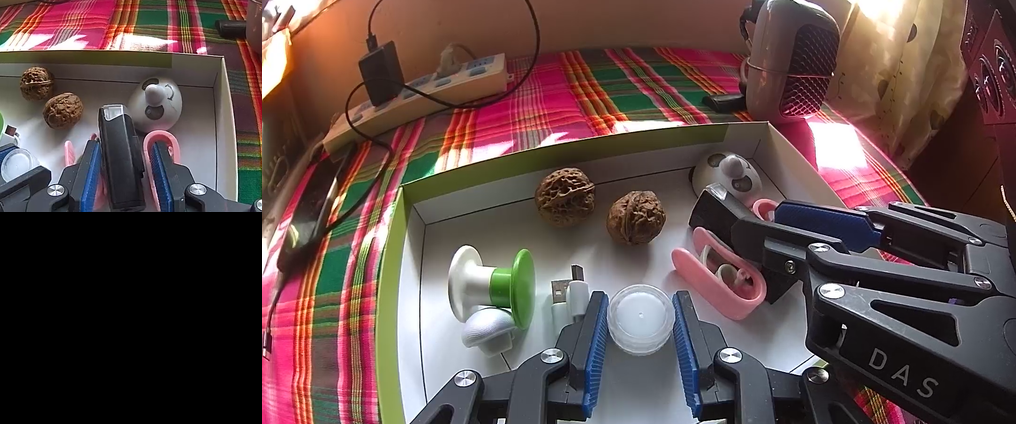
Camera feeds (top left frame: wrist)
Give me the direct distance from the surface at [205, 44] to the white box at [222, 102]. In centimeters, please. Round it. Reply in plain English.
The direct distance between the surface at [205, 44] and the white box at [222, 102] works out to 9 centimeters.
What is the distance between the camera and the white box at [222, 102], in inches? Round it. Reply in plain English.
The z-distance from the camera to the white box at [222, 102] is 6 inches.
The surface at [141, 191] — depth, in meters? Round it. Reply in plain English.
Along the camera's viewing axis, the surface at [141, 191] is 0.11 meters out.
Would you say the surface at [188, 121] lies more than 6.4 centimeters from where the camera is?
Yes
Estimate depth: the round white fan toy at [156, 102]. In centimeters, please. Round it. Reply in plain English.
The estimated depth of the round white fan toy at [156, 102] from the camera is 14 centimeters.
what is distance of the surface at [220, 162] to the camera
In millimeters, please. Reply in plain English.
From where the picture was taken, the surface at [220, 162] is about 134 millimeters away.
